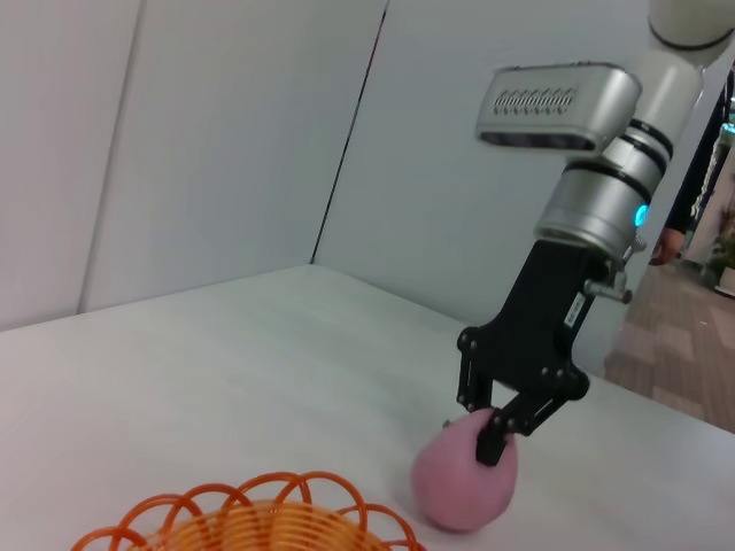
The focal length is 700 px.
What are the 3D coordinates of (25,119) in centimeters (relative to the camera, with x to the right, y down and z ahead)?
(-21.2, -10.1, 45.0)

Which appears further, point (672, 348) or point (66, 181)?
point (672, 348)

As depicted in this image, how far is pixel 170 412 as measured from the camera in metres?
0.456

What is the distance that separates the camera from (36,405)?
41.8 cm

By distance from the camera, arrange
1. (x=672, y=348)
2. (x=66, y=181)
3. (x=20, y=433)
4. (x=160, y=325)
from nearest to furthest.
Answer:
(x=20, y=433), (x=66, y=181), (x=160, y=325), (x=672, y=348)

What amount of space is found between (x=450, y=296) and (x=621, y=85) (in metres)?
0.546

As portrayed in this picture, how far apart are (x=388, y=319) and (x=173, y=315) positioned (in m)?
0.260

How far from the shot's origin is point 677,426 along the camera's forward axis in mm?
732

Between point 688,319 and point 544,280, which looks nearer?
point 544,280

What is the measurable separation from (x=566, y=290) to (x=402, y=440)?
185 mm

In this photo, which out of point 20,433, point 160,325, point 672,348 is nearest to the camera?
point 20,433

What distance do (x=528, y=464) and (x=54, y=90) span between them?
430mm

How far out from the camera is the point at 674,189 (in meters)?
0.790

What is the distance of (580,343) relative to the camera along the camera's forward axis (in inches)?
33.27

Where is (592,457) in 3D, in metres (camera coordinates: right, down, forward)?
(0.193, 0.149, 0.588)

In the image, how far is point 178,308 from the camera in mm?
631

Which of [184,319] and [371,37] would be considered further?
[371,37]

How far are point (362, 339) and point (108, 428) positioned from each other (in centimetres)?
32.1

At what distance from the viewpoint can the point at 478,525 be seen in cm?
40.4

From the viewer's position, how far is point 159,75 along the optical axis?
1.783 ft

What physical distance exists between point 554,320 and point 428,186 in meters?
0.501

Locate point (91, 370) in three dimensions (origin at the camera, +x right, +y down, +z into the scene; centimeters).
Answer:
(-18.2, 6.2, 47.8)

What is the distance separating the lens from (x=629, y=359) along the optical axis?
2798 millimetres
